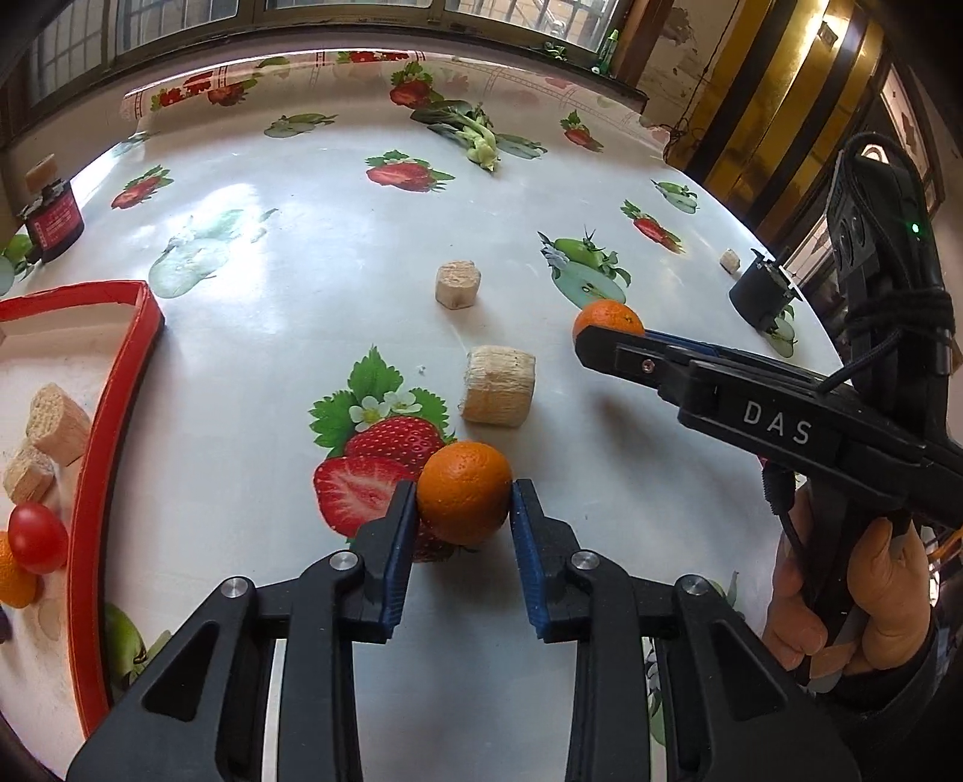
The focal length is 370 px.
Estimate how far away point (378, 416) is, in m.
0.153
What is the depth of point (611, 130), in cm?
47.4
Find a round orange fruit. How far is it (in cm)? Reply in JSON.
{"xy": [466, 479], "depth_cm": 10.7}
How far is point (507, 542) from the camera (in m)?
0.136
